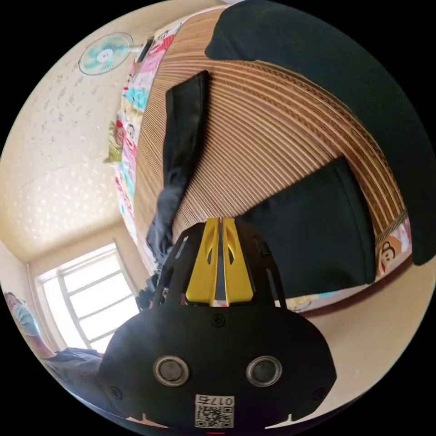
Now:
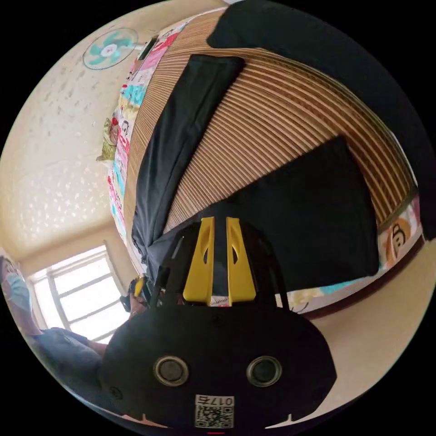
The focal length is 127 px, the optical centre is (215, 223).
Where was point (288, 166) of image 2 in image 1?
[292, 187]
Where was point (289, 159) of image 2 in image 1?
[293, 180]
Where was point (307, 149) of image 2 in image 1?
[309, 171]
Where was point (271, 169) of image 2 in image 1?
[277, 189]
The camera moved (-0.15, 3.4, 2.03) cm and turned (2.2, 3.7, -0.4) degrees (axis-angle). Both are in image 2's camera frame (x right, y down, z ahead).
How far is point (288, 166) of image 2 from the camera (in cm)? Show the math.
Same point in image 1: (292, 187)
Lens distortion: too large to triangulate
Estimated depth ≈ 15.7 cm
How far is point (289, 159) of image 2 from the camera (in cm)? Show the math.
Same point in image 1: (293, 180)
Lens distortion: too large to triangulate
Estimated depth ≈ 15.3 cm
